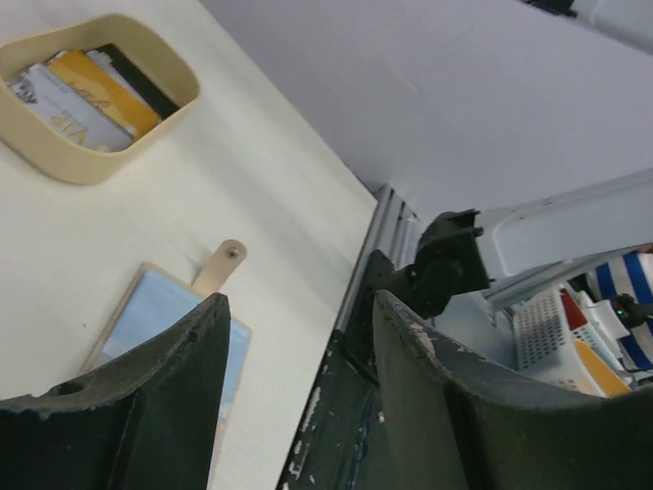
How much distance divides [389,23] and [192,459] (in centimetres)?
66.7

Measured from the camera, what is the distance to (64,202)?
11.68 inches

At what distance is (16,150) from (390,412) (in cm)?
30.6

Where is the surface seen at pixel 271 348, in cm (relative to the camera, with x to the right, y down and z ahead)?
(-4.7, 8.8, 37.2)

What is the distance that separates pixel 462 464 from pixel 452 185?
720mm

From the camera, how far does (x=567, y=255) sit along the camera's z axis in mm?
406

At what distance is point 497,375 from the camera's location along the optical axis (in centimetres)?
8.0

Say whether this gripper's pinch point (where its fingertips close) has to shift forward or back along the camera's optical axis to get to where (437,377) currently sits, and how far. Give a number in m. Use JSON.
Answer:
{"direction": "back", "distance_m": 0.070}

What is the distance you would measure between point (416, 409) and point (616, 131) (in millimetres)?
714

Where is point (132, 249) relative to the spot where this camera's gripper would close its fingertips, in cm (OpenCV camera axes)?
(-13.5, -1.6, 17.0)

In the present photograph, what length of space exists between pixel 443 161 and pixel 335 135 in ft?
0.602

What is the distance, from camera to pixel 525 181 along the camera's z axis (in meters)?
0.717

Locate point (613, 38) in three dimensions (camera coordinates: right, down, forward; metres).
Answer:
(0.216, -0.156, 0.339)

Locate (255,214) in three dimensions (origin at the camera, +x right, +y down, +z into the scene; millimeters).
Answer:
(-73, -31, 451)

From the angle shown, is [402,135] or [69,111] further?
[402,135]

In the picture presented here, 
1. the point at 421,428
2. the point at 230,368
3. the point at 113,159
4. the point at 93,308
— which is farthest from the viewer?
the point at 230,368

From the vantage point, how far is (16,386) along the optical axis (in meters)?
0.222

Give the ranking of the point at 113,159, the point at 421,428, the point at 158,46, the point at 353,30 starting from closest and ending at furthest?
the point at 421,428, the point at 113,159, the point at 158,46, the point at 353,30

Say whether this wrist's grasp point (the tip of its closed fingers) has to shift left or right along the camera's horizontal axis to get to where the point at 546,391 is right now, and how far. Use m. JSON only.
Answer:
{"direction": "right", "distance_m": 0.042}

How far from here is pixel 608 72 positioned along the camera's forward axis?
61.3 cm

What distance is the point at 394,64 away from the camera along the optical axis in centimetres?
66.7

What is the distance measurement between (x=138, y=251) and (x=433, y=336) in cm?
27.4

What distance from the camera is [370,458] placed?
386 mm

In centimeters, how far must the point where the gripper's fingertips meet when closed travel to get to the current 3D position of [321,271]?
33.7

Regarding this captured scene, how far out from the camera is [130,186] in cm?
34.8

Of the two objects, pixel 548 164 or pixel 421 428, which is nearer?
pixel 421 428

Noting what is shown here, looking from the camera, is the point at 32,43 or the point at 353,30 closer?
the point at 32,43
